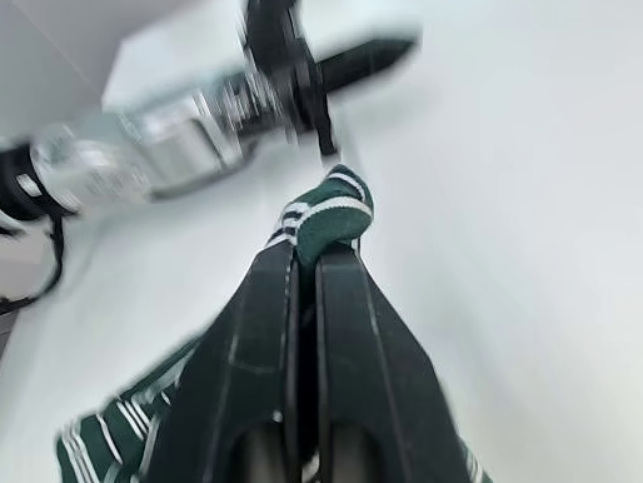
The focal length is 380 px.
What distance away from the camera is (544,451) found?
0.163m

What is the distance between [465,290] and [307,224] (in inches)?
6.27

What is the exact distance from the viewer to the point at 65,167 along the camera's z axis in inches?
10.32

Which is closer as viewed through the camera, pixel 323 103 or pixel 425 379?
pixel 425 379

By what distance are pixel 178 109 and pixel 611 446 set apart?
0.291m

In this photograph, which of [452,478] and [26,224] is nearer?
[452,478]

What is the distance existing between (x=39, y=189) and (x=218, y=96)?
0.497 ft

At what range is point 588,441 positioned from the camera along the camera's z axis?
0.522 ft

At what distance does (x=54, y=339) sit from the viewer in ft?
1.018

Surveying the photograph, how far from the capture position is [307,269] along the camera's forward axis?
8.2cm

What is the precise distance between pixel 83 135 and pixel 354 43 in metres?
0.203

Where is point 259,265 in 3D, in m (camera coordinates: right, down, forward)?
(-0.012, 0.005, 0.075)

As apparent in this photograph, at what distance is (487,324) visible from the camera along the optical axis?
0.201 m

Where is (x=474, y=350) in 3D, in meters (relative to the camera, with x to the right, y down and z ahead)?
(0.076, 0.055, 0.195)

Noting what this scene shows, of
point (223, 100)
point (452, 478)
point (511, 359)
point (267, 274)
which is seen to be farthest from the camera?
point (223, 100)

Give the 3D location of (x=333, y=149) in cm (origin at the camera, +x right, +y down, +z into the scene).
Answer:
(0.9, -7.2, 29.8)

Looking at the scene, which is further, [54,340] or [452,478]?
[54,340]

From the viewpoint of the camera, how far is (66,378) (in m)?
0.280

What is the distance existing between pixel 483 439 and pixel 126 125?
0.922ft

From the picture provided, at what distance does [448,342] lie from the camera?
0.663 feet

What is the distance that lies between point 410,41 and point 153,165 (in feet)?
0.655

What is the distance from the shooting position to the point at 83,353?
0.947 feet

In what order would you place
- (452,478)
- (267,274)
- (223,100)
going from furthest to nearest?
(223,100) → (267,274) → (452,478)
